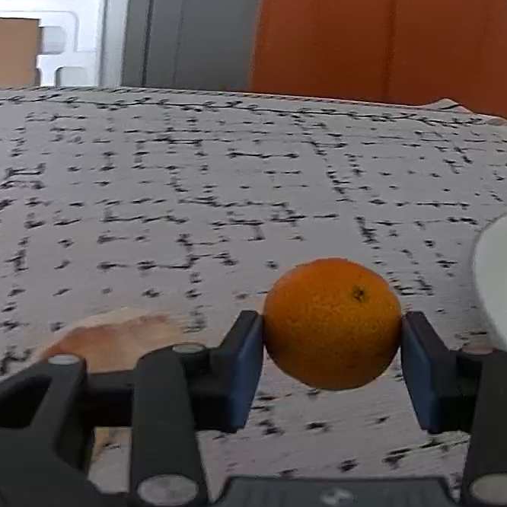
The range from the camera to the orange at pixel (x=330, y=315) is 13.5 centimetres.
The width across the orange at pixel (x=330, y=315) works out to 3.4 centimetres.
